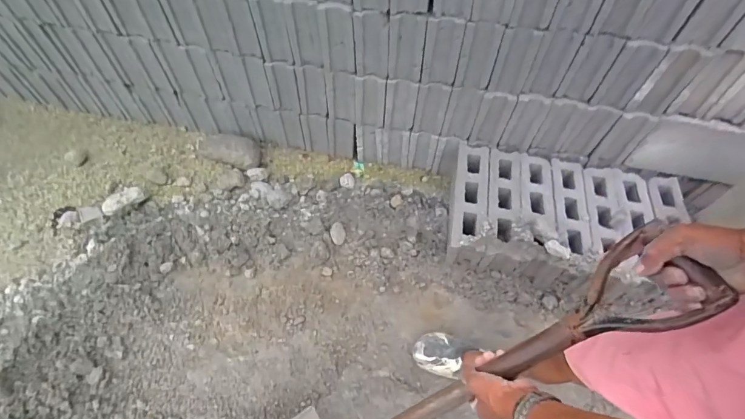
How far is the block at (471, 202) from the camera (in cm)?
127.6
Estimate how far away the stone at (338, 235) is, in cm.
128.8
